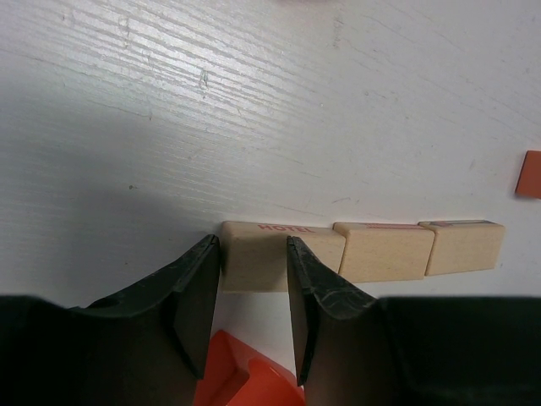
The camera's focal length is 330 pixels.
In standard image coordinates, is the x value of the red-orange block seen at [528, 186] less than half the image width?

no

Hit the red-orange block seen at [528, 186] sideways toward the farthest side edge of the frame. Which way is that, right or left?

left

